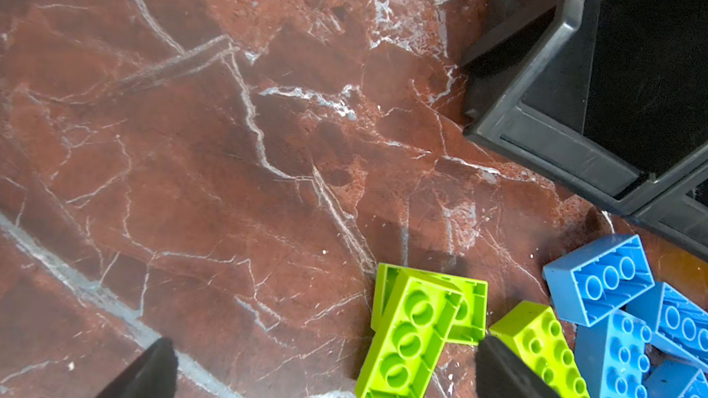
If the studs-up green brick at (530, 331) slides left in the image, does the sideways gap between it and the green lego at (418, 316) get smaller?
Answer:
yes
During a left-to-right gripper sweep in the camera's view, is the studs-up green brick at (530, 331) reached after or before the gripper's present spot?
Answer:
after
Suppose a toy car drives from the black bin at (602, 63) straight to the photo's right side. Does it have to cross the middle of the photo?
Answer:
no
